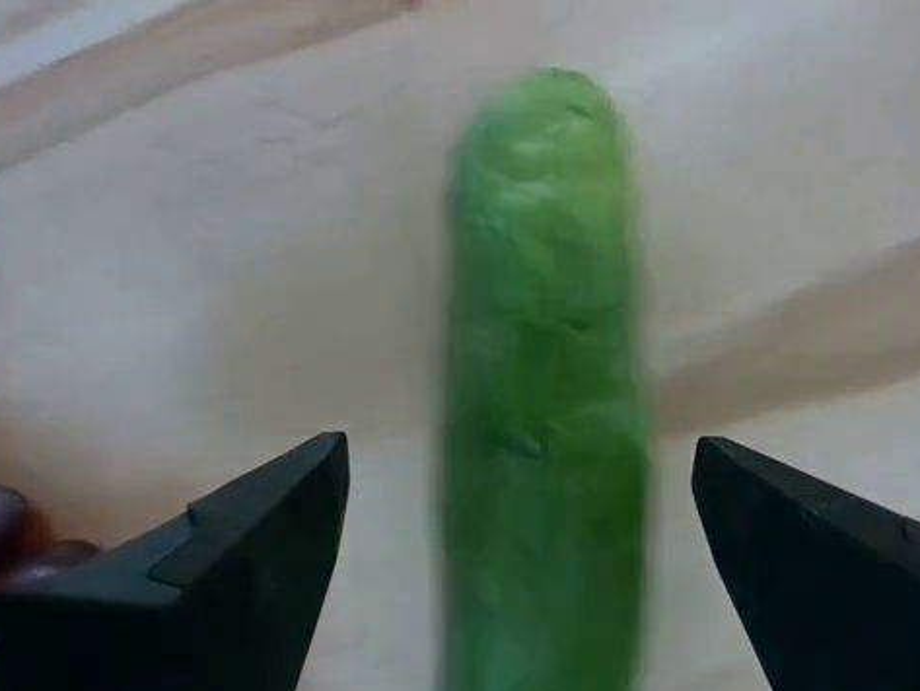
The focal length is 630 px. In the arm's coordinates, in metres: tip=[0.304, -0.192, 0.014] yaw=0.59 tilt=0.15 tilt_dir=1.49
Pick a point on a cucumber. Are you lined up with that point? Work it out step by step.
Cucumber: pixel (545, 370)
Spot straight below the gripper: (530, 455)
Error right in the image ≈ 0.003 m
Error up in the image ≈ 0.015 m
Image right, in the arm's axes = (cos(yaw), sin(yaw)) = (cos(0.59), sin(0.59)) = (0.831, 0.556)
Image up, in the arm's axes = (-sin(yaw), cos(yaw)) = (-0.556, 0.831)
Move = error right × image right + error up × image up = 0.003 × (0.831, 0.556) + 0.015 × (-0.556, 0.831) = (-0.006, 0.014) m
Target = tip + move = (0.304, -0.192) + (-0.006, 0.014) = (0.298, -0.178) m
Distance to move = √((-0.006)² + 0.014²) = 0.015 m
Lined up (within 0.02 m)? 0.015 < 0.02, so yes
